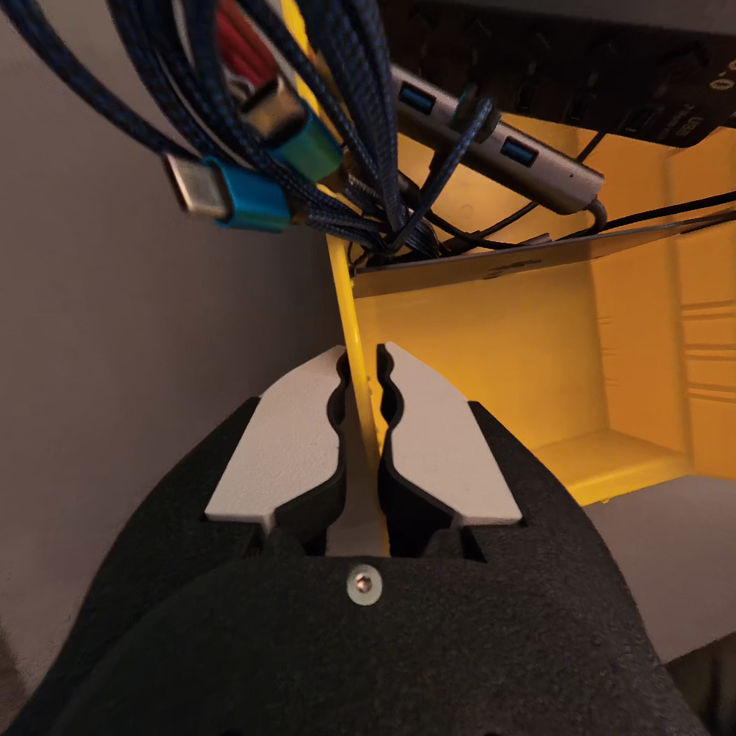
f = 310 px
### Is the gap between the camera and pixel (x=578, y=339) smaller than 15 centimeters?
No

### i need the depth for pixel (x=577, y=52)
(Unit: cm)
10.4 centimeters

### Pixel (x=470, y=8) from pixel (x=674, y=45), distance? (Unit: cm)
6.3 centimeters

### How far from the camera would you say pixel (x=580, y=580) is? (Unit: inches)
2.1 inches

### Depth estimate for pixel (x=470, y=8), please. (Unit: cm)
10.1 centimeters

